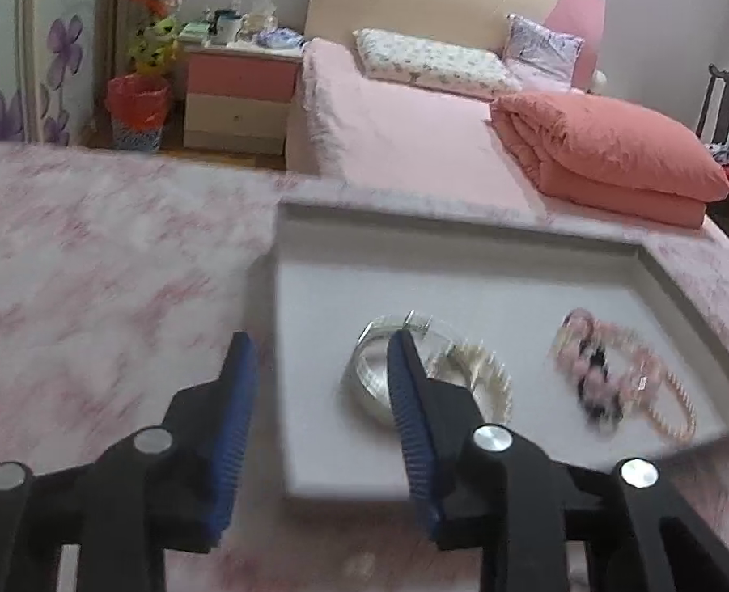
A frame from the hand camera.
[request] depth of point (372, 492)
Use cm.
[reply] 18.0 cm.
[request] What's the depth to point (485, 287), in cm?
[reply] 35.4 cm.
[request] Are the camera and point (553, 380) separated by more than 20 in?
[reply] No.
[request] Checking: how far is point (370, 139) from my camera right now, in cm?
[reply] 129.2 cm.
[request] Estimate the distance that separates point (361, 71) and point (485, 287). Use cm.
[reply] 161.4 cm.
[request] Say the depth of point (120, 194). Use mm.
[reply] 343 mm.
